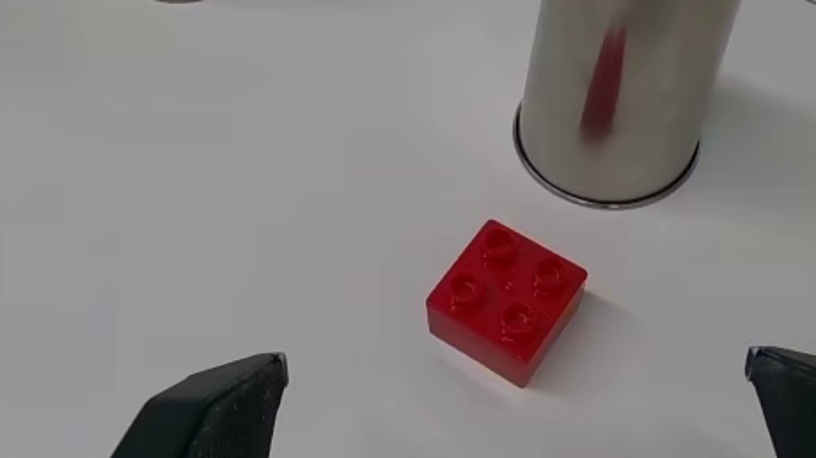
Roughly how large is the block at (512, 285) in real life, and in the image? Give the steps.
Actual span ≈ 3.6 cm
Opposite edges: (470, 355), (538, 243)
Span in pixels = √((538 - 470)² + (355 - 243)²) = 131 px
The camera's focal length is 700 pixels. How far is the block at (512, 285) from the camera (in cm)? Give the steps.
Distance from the camera = focal length · actual span / span in pixels = 700 · 3.6 / 131 = 19.2 cm
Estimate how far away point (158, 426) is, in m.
0.072
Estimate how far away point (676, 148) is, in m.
0.212
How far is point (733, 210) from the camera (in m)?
0.224
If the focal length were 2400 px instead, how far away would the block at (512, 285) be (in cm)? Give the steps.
Distance from the camera = focal length · actual span / span in pixels = 2400 · 3.6 / 131 = 66.0 cm
